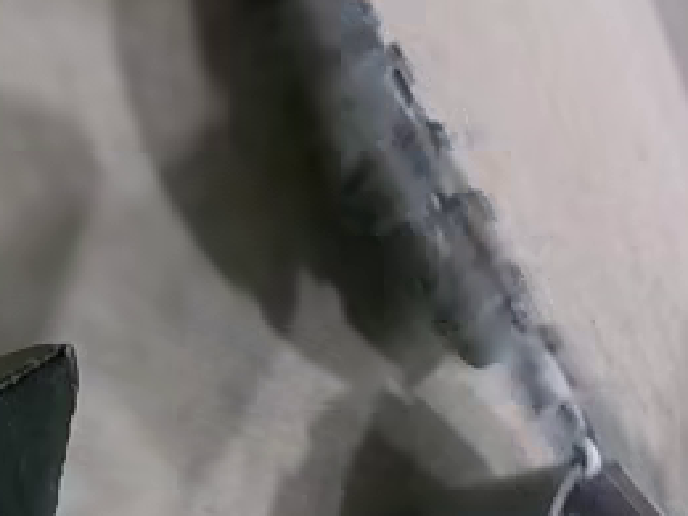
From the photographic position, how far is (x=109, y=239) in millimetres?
108

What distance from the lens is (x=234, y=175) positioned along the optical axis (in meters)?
0.131

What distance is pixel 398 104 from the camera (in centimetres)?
14.1

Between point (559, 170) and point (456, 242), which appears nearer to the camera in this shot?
point (456, 242)

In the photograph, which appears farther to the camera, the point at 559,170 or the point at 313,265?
the point at 559,170

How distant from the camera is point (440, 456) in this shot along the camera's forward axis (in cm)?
15.7

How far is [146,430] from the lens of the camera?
0.105 m

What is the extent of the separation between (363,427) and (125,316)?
4.6 centimetres

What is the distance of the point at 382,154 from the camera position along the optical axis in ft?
0.459

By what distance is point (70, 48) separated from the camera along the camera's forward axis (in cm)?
11.0

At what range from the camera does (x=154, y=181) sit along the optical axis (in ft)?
0.385

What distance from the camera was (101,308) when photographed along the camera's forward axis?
104 mm

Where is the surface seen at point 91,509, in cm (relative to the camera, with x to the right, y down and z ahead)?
(-2.4, 2.4, 9.6)

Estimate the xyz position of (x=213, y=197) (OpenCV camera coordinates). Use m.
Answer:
(-0.016, -0.007, 0.126)

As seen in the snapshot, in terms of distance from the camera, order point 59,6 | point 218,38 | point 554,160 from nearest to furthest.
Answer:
point 59,6, point 218,38, point 554,160

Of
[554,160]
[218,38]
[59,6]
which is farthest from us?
[554,160]

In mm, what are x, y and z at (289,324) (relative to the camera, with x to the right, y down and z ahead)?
(-7, 9, 132)

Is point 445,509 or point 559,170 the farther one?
point 559,170

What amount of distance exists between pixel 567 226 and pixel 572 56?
0.247 ft

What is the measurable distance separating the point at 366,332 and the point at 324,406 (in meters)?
0.018

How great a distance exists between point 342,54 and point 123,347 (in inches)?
2.16

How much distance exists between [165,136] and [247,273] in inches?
0.77
